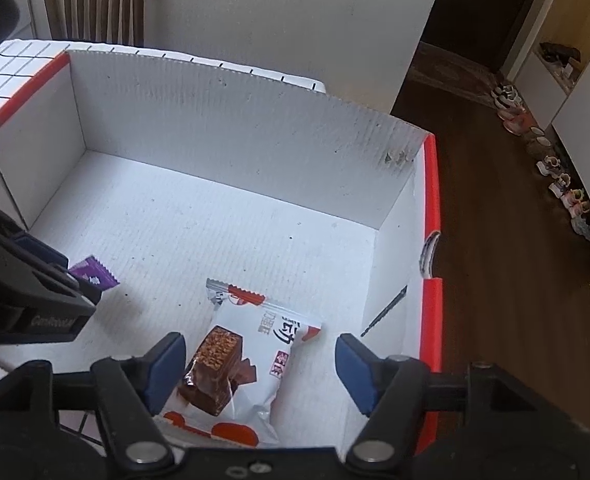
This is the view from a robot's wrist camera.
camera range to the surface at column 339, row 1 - 37 inches
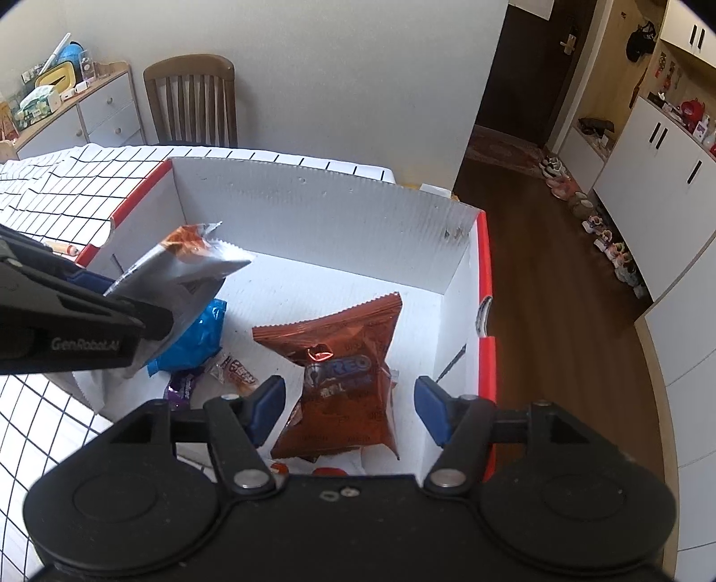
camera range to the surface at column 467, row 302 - 9 inches
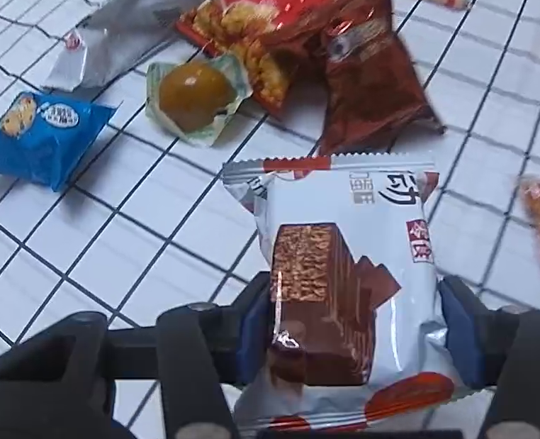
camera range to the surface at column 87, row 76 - 12 inches
